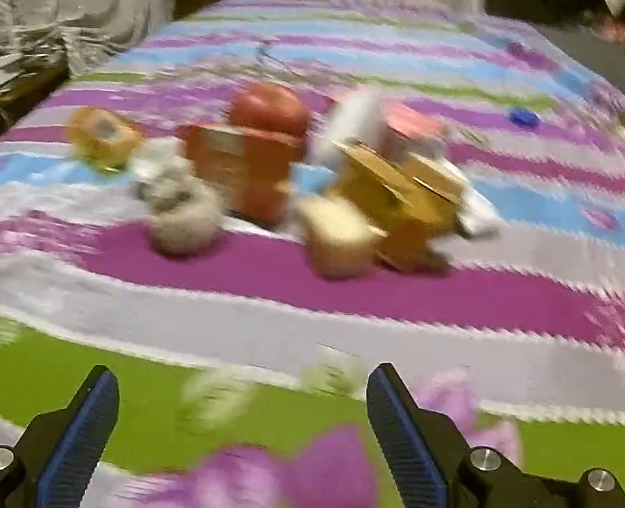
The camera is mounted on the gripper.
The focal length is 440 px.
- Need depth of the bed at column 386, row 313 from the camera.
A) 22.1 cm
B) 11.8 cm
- A)
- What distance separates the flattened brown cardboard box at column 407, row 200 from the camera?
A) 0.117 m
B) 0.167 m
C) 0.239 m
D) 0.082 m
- C)
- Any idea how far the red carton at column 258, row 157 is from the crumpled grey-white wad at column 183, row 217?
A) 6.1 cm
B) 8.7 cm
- A)
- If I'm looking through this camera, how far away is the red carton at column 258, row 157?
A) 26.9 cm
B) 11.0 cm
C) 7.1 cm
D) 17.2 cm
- A)
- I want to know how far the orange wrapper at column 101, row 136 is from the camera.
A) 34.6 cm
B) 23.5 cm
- A)
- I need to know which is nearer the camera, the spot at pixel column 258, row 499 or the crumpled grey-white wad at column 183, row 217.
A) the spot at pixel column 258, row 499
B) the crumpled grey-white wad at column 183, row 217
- A)
